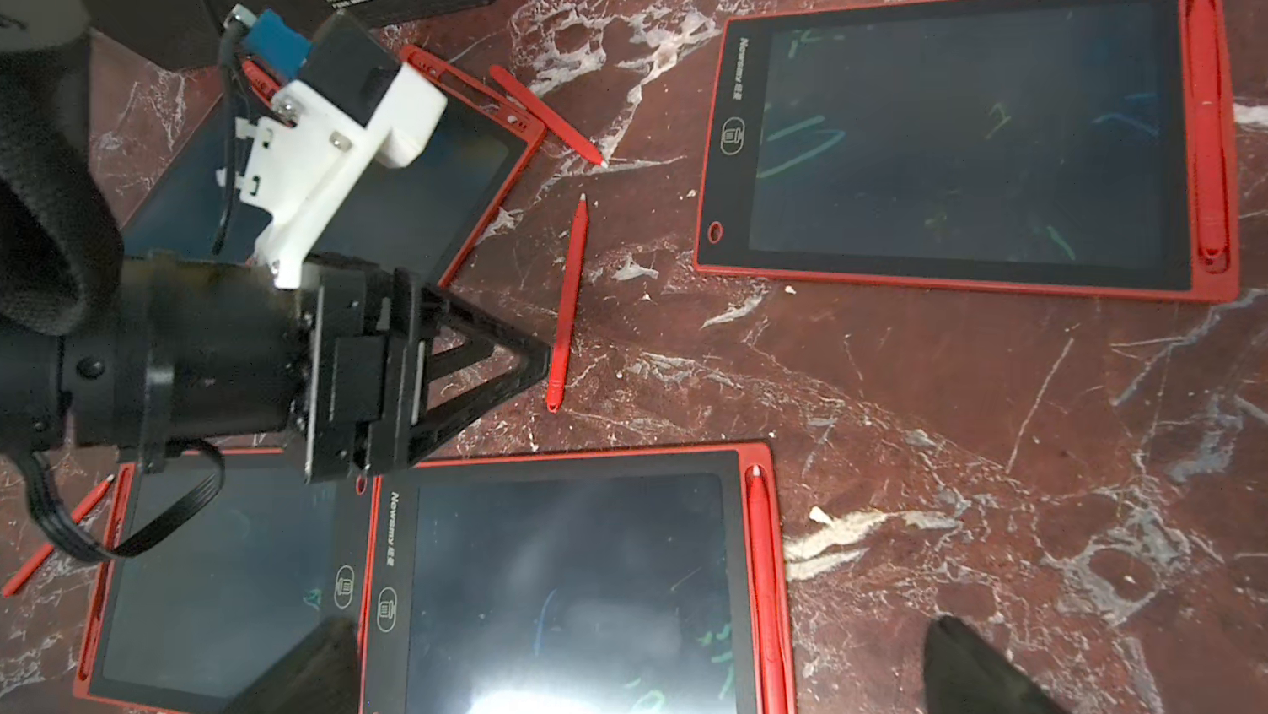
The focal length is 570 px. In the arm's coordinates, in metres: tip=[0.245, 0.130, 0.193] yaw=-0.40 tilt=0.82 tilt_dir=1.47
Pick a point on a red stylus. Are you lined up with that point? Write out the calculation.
Red stylus: at (579, 221)
Where the gripper would land, going straight down: (757, 569)
Error right in the image: about -0.093 m
Error up in the image: about 0.173 m
Image right, in the arm's axes = (cos(yaw), sin(yaw)) = (cos(-0.40), sin(-0.40)) = (0.921, -0.389)
Image up, in the arm's axes = (-sin(yaw), cos(yaw)) = (0.389, 0.921)
Move = error right * image right + error up * image up = -0.093 * (0.921, -0.389) + 0.173 * (0.389, 0.921) = (-0.018, 0.196) m
Goal = tip + move = (0.245, 0.130) + (-0.018, 0.196) = (0.227, 0.326) m
Distance to move = sqrt((-0.018)^2 + 0.196^2) = 0.197 m
Lined up (within 0.02 m)? 0.197 >= 0.02, so no
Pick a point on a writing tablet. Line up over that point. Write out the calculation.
Writing tablet: at (973, 141)
Where the gripper would land, going straight down: (757, 569)
Error right in the image: about 0.111 m
Error up in the image: about 0.181 m
Image right, in the arm's axes = (cos(yaw), sin(yaw)) = (cos(-0.40), sin(-0.40)) = (0.921, -0.389)
Image up, in the arm's axes = (-sin(yaw), cos(yaw)) = (0.389, 0.921)
Move = error right * image right + error up * image up = 0.111 * (0.921, -0.389) + 0.181 * (0.389, 0.921) = (0.173, 0.124) m
Goal = tip + move = (0.245, 0.130) + (0.173, 0.124) = (0.418, 0.254) m
Distance to move = sqrt(0.173^2 + 0.124^2) = 0.213 m
Lined up before moving (within 0.02 m)? 0.213 >= 0.02, so no
